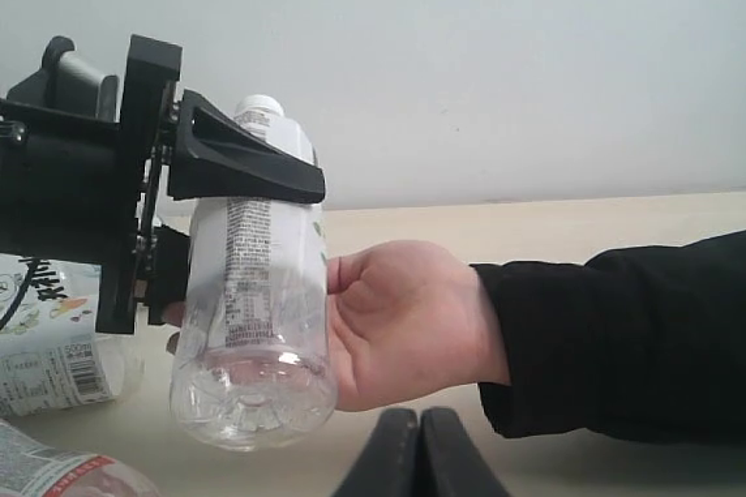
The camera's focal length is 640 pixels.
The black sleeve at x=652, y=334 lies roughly 0.20m from the fingertips.
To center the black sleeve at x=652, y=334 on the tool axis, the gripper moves 0.11m right and 0.05m down.
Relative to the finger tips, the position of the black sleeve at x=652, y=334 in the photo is higher.
